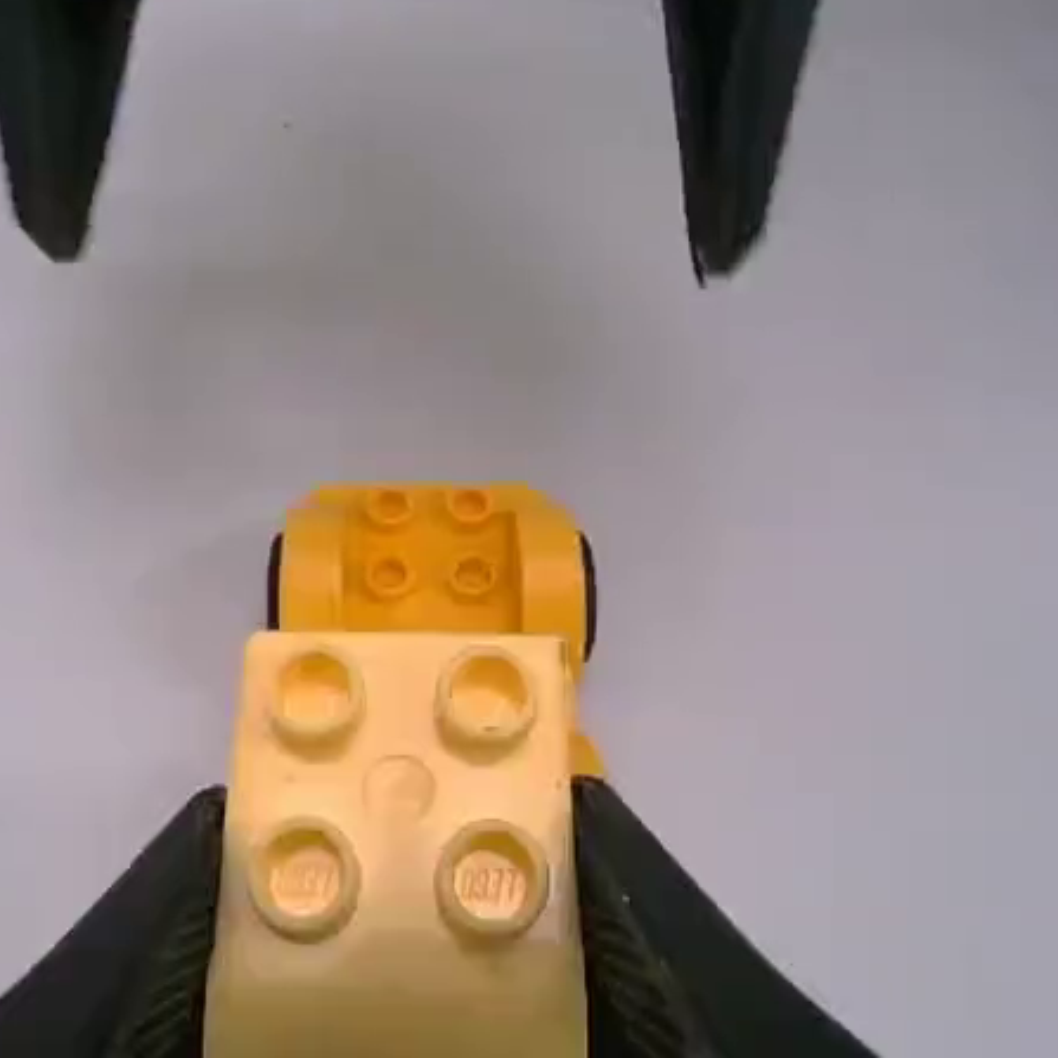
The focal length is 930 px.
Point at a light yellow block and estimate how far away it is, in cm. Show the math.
Position in the image: (401, 879)
Edges: (226, 844), (571, 844)
Span in pixels = 571 - 226 = 345 px
True span: about 3.1 cm
Distance = focal length * true span / span in pixels = 930 * 3.1 / 345 = 8.4 cm
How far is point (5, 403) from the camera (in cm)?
23.3
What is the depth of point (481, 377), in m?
0.236
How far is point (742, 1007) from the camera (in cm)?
5.5
